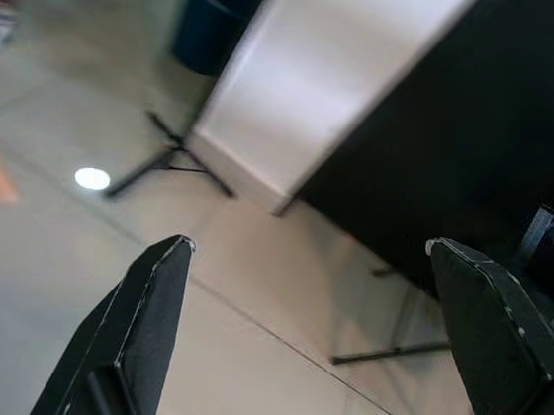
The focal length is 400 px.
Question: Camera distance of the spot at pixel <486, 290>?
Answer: 82 millimetres.

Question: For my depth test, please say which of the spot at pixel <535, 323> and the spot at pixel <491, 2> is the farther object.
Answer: The spot at pixel <491, 2>.

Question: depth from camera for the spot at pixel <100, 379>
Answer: 67 millimetres.

